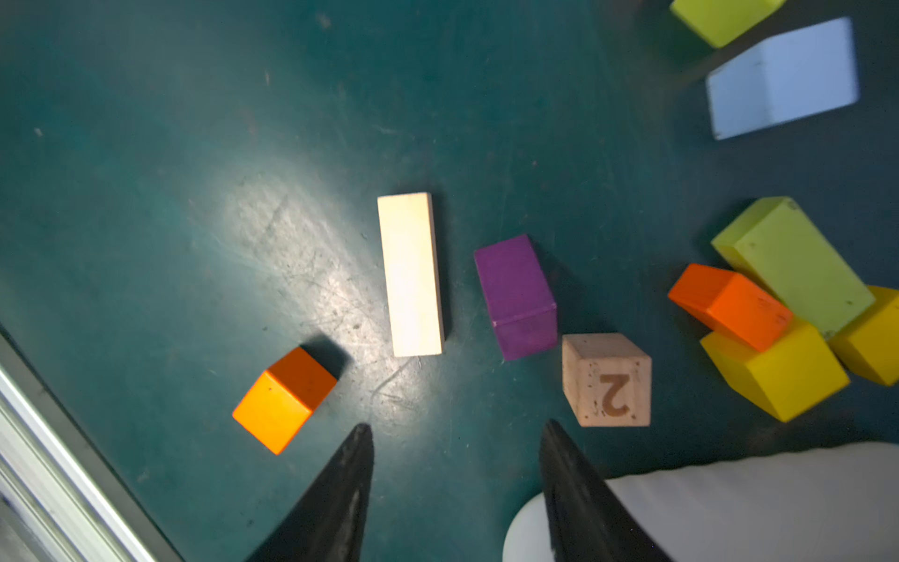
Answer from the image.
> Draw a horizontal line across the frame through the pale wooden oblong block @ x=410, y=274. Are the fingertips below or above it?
In the frame, the fingertips are below the pale wooden oblong block @ x=410, y=274.
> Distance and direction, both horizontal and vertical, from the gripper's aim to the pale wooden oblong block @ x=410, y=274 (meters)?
Along its own axes, the gripper should go toward the pale wooden oblong block @ x=410, y=274 by 0.020 meters to the left and 0.015 meters up.
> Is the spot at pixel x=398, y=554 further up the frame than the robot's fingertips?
No.
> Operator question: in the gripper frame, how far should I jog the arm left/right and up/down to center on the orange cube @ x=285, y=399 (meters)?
To center the orange cube @ x=285, y=399 on the tool axis, the gripper moves 0.078 meters to the left and 0.032 meters down.
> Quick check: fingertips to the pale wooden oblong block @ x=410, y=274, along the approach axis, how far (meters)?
Measured along the approach axis, the fingertips are short of the pale wooden oblong block @ x=410, y=274 by 0.072 meters.
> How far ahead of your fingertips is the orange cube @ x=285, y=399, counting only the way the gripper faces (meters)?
To be level with the orange cube @ x=285, y=399, the gripper must still advance 0.043 meters.
